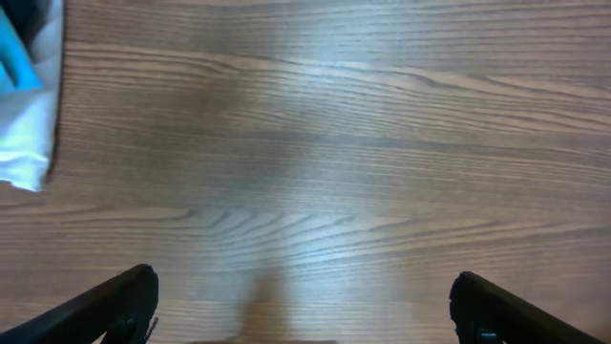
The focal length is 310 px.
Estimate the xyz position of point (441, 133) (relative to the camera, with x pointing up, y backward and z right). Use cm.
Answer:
(4.2, -33.2, 14.5)

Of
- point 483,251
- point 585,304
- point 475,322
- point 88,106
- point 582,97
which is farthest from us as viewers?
point 585,304

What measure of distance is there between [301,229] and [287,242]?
0.02 metres

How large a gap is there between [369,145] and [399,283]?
0.607 feet

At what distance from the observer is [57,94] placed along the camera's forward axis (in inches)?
11.13

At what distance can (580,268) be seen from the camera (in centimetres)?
40.4

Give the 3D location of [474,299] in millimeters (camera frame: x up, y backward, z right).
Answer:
(-34, -83, 45)

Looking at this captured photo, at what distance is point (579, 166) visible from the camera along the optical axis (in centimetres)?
35.8

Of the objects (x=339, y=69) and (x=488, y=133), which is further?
(x=488, y=133)

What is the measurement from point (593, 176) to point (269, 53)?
39.8 centimetres

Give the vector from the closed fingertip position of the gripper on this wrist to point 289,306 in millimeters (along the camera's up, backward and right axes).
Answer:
(-133, -292, -20)

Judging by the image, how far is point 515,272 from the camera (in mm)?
399

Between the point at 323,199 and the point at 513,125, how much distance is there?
8.75 inches

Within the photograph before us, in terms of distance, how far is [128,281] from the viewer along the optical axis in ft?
0.27

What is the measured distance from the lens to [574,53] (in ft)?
1.04

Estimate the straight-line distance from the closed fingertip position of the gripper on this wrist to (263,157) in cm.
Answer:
23.9

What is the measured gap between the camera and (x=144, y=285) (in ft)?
0.29

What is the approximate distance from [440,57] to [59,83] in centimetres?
36.7

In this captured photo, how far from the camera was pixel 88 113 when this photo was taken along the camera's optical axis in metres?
0.30

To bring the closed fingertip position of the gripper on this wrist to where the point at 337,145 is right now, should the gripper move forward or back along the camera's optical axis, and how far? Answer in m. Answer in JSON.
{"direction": "forward", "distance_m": 0.232}

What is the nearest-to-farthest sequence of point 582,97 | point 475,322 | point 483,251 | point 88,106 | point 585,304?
point 475,322 → point 88,106 → point 582,97 → point 483,251 → point 585,304

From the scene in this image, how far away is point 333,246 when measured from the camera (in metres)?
0.36

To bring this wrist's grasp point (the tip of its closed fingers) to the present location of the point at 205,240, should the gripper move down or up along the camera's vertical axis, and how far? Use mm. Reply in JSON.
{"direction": "down", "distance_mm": 42}

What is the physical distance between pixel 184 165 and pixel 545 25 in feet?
1.28

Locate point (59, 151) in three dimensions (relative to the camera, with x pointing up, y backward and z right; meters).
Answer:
(0.021, -0.307, -0.247)

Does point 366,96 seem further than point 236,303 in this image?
No
